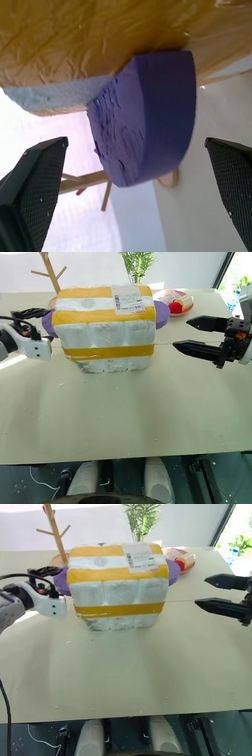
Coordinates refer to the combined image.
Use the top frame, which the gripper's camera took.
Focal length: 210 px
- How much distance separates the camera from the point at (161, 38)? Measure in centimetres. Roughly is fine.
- around 6 centimetres
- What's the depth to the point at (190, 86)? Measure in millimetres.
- around 67 millimetres
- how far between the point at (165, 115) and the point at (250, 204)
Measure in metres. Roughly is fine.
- around 0.04 metres
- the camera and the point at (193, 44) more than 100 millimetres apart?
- no
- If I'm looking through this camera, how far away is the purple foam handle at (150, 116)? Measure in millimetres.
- around 66 millimetres
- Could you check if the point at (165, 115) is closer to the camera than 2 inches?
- no
